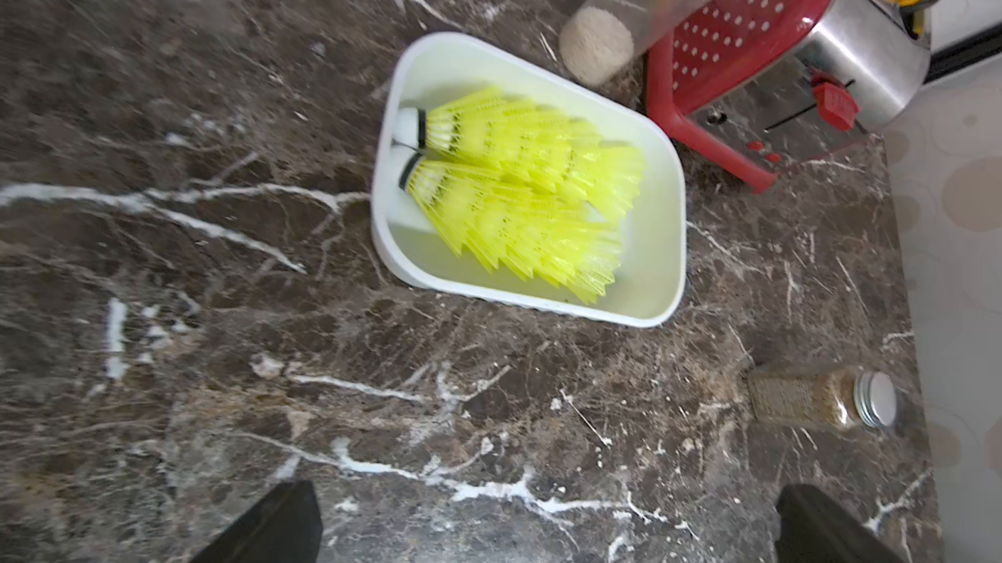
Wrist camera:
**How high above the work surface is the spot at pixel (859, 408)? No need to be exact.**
It's 103 mm up.

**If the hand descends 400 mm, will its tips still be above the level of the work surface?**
no

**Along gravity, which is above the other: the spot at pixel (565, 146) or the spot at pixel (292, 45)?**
The spot at pixel (565, 146) is higher.

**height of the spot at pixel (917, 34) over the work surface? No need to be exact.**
Its height is 192 mm.

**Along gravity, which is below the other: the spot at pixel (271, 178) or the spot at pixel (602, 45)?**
The spot at pixel (271, 178) is lower.

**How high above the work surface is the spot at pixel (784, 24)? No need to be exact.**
It's 153 mm up.

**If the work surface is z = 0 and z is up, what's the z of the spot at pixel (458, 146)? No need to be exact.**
Its height is 33 mm.

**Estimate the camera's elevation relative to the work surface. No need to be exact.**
The camera is at 334 mm.

